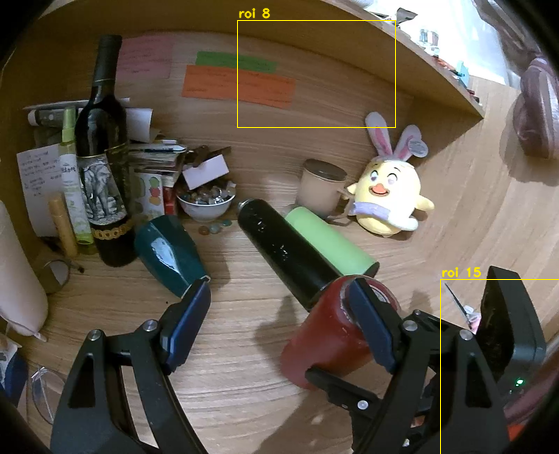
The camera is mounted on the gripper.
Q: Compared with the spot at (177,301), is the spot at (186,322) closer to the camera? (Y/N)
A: Y.
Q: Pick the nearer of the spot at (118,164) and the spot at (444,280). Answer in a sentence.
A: Between the spot at (118,164) and the spot at (444,280), the lens is nearest to the spot at (118,164).
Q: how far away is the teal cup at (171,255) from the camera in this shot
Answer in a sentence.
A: The teal cup at (171,255) is at a depth of 0.210 m.
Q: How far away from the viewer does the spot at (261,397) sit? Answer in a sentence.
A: The spot at (261,397) has a depth from the camera of 0.154 m.
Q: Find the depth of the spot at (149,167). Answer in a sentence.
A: The image puts the spot at (149,167) at a depth of 0.249 m.
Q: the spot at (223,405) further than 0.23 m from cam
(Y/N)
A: N.
